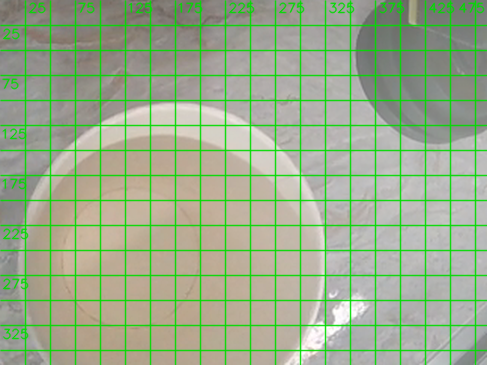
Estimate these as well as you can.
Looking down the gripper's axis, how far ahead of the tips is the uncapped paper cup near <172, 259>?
Around 14.0 cm forward.
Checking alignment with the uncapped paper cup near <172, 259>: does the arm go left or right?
Going by the photo, left.
